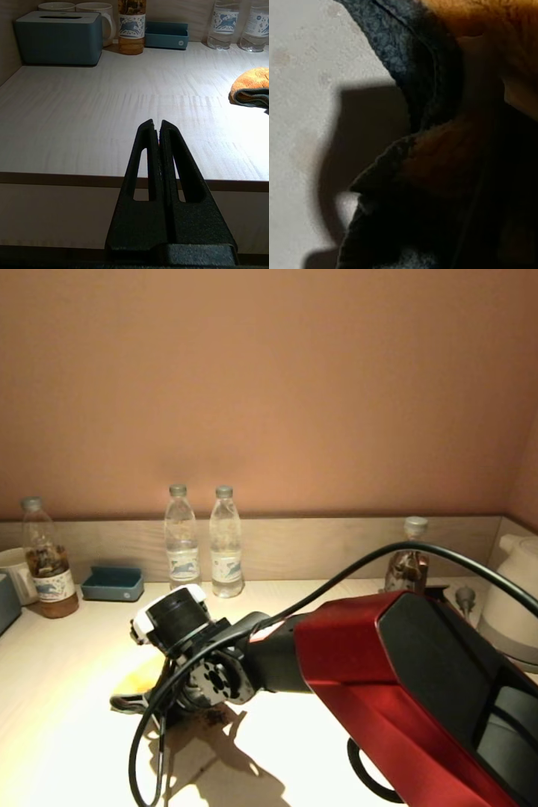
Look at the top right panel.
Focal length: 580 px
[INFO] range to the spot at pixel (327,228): 14 cm.
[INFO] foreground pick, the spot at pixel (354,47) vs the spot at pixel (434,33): The spot at pixel (434,33).
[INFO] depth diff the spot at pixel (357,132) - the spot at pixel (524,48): 3 cm.
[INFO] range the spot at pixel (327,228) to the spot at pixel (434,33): 6 cm.
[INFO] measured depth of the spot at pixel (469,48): 11 cm.
